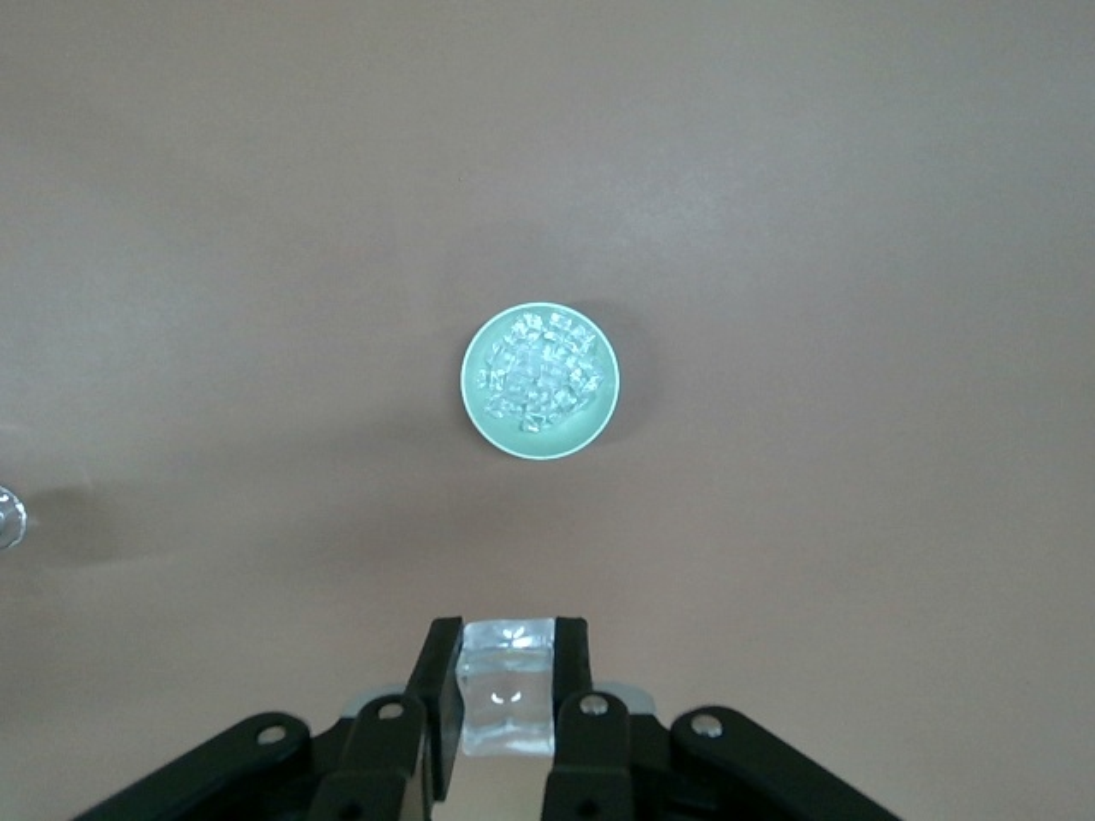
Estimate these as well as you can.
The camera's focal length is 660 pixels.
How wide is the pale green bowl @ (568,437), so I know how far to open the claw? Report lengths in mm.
137 millimeters
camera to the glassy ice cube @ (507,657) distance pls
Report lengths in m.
0.141 meters
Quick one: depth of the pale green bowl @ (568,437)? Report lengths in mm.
593 millimeters
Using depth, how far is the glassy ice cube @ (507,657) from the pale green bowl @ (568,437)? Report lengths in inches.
17.9 inches
